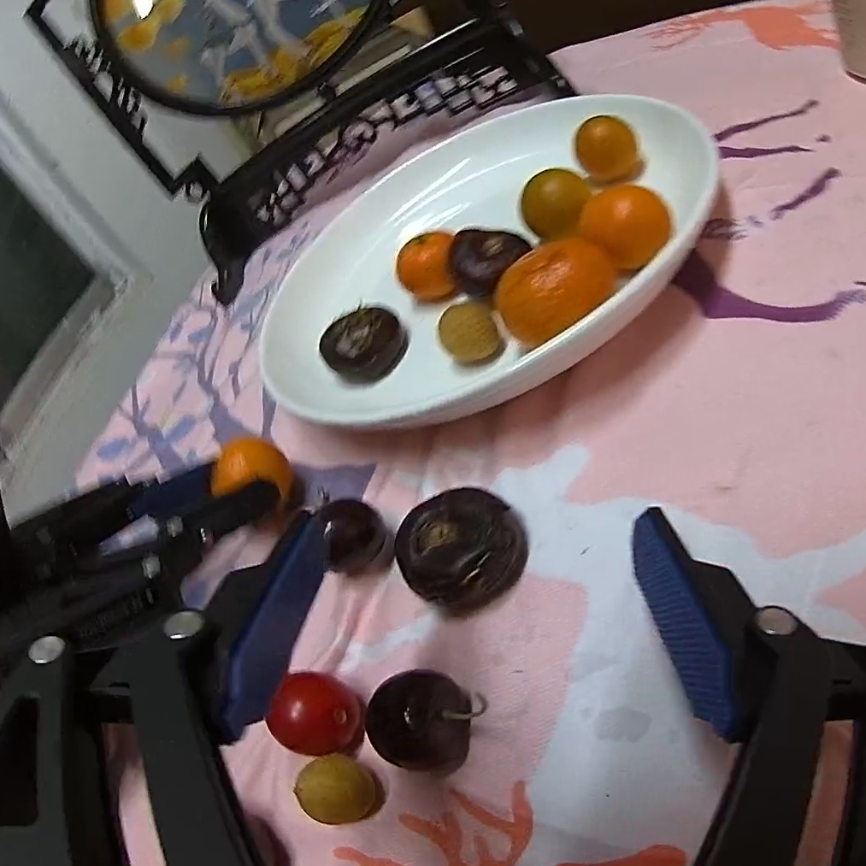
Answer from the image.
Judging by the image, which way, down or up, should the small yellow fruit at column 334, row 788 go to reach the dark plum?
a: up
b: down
a

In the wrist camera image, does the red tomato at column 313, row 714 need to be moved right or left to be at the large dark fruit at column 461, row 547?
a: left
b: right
b

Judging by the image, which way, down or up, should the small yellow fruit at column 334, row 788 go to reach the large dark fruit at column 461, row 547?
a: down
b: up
b

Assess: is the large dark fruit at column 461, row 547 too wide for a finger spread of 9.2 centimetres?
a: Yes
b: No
b

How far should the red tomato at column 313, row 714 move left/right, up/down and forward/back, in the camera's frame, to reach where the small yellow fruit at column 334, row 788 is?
0.8 centimetres right / 1.8 centimetres down / 1.6 centimetres back.

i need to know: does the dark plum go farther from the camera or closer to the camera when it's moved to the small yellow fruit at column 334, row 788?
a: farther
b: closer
b

